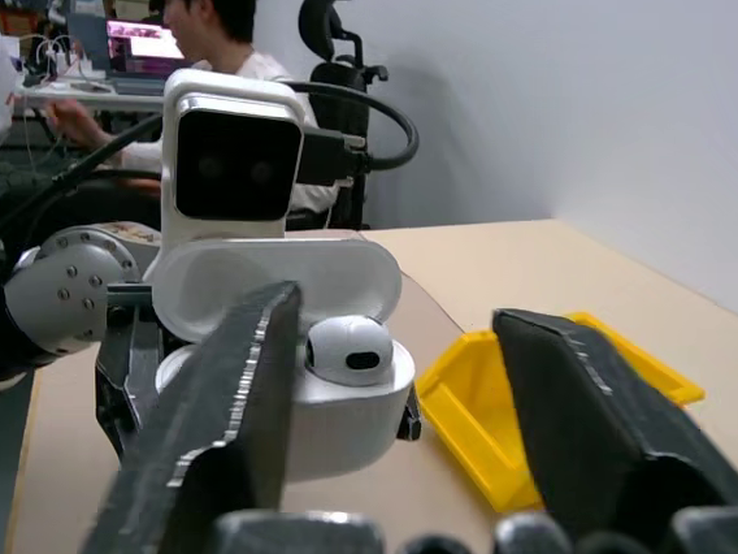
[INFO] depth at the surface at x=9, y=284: 237mm
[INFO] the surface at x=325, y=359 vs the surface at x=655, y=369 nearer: The surface at x=325, y=359
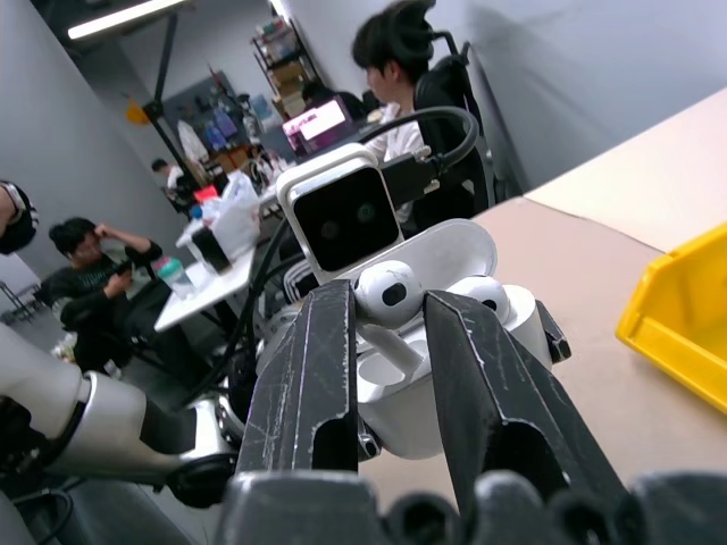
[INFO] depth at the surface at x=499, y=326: 76mm
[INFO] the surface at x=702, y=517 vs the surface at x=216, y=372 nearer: The surface at x=702, y=517
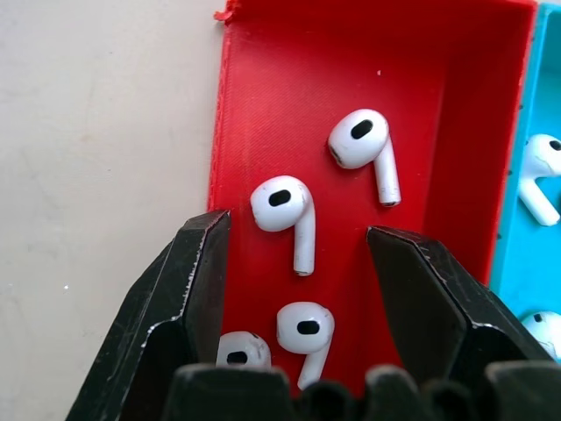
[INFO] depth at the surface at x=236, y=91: 104mm
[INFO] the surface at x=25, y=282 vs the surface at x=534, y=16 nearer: The surface at x=534, y=16
